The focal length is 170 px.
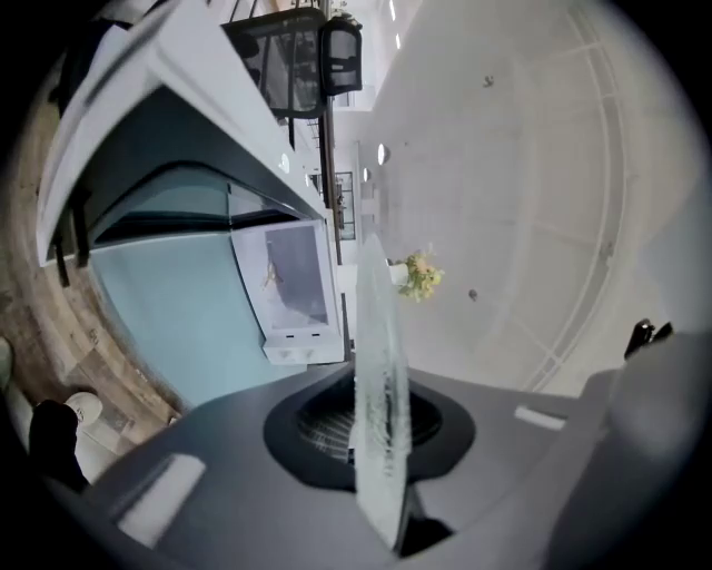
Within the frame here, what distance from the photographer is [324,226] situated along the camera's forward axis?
34.5 centimetres

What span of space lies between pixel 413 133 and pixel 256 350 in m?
4.828

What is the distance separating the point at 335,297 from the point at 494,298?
298.7cm

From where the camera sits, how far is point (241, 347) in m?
0.344

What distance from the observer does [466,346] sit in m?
3.001

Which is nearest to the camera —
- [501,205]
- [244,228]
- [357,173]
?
[244,228]

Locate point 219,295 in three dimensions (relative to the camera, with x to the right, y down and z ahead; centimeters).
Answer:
(-29.4, 3.1, 29.0)

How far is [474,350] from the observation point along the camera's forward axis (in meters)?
2.788

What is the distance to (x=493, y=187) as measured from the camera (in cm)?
194.4

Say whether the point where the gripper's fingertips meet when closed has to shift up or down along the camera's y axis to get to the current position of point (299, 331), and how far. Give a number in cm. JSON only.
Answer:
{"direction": "down", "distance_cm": 9.0}

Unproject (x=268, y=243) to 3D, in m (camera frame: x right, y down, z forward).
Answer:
(-0.209, -0.086, 0.349)

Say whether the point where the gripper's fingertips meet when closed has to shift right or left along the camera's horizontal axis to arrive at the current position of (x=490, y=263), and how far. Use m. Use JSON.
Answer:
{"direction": "right", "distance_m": 2.123}

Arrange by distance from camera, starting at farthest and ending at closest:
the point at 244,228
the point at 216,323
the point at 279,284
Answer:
the point at 279,284, the point at 244,228, the point at 216,323

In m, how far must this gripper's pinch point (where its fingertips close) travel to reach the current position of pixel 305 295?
0.345

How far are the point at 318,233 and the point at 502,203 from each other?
9.374 feet

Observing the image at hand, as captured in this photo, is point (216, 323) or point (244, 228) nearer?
point (216, 323)

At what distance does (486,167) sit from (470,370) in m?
3.555

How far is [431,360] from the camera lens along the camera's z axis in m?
3.064

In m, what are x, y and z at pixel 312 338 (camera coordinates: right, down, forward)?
(-0.138, 0.167, 0.455)

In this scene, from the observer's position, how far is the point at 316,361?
1.505ft

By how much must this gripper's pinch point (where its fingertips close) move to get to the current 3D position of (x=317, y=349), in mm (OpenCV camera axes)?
(-128, 138, 333)

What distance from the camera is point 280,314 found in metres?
0.431

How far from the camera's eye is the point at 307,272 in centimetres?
39.4

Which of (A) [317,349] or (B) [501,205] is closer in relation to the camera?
(A) [317,349]

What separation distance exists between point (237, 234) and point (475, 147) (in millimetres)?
3367

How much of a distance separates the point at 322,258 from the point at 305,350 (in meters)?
0.263

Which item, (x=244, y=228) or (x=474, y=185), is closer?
(x=244, y=228)
